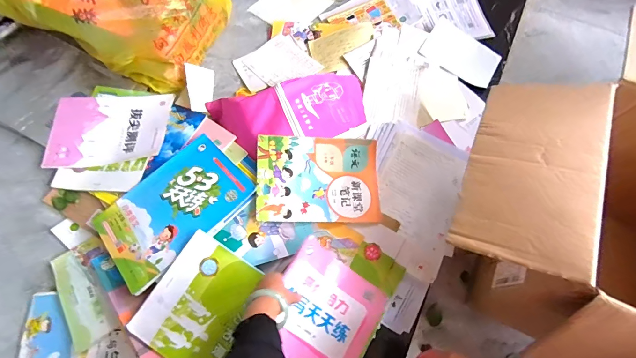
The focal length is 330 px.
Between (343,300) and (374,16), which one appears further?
(374,16)

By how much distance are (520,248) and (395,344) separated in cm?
48.0

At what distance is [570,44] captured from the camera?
1.02 metres

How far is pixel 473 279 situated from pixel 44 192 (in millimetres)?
1003

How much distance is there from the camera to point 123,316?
23.51 inches

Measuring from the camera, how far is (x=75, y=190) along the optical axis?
0.76 m

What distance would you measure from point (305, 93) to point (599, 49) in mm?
951

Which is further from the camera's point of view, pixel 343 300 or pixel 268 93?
pixel 268 93

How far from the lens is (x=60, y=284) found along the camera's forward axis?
663 millimetres

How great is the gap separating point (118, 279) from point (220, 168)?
28.8 centimetres

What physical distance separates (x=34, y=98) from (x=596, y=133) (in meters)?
1.21

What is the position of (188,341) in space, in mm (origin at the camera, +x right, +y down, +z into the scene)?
(-229, 286, 580)

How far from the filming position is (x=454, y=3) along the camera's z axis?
3.377 feet

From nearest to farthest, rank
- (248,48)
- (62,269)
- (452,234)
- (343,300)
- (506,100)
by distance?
(452,234) < (506,100) < (343,300) < (62,269) < (248,48)

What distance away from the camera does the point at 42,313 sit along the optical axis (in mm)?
643

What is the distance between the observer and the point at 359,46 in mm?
900

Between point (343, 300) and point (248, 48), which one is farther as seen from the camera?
point (248, 48)

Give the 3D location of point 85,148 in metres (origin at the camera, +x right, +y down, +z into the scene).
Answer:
(-0.565, -0.073, 0.797)

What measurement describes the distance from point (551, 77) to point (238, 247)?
1.05m

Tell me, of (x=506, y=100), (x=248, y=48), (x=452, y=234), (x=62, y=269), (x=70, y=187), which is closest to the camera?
(x=452, y=234)

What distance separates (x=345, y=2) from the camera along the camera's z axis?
1.01 m

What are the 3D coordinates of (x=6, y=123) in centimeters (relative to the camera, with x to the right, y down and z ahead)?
(-77.6, -13.7, 82.0)

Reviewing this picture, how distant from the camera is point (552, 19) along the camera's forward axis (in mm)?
1036
